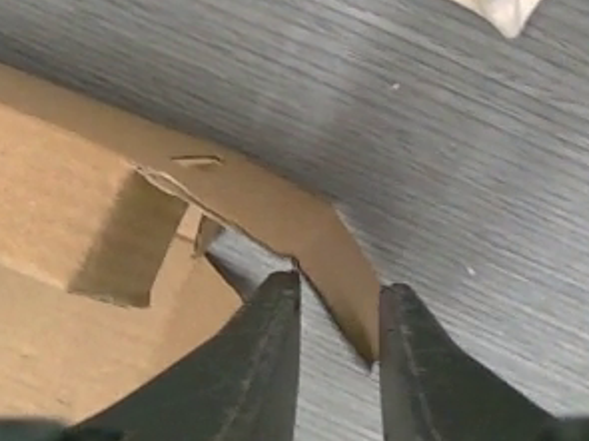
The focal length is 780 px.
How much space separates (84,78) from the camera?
217 mm

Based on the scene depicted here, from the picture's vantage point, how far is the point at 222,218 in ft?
0.443

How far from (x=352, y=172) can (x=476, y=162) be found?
0.108 ft

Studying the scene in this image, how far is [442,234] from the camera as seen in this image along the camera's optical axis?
0.207 m

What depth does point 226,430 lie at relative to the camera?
0.253 ft

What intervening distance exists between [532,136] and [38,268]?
0.128 m

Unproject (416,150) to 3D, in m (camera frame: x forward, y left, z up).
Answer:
(0.205, -0.032, 0.019)

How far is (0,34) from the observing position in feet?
0.718

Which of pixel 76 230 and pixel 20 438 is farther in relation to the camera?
pixel 76 230

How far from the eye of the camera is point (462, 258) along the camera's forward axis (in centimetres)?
20.7

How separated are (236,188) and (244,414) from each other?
3.25 inches

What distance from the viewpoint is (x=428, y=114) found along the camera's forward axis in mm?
203

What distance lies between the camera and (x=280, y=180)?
197 millimetres

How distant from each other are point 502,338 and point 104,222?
0.399ft

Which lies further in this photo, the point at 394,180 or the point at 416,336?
the point at 394,180

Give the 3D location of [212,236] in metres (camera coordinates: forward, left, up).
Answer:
(0.218, 0.022, -0.004)

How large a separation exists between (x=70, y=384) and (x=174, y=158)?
103mm

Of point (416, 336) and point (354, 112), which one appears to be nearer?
point (416, 336)

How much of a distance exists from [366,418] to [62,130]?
0.125m

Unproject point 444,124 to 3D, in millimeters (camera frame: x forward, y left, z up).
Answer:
(203, -39, 25)

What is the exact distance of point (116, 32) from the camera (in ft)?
0.701

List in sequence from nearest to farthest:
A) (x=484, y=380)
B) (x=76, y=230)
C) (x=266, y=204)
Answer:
1. (x=484, y=380)
2. (x=76, y=230)
3. (x=266, y=204)

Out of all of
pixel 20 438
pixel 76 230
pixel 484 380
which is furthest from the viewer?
pixel 76 230
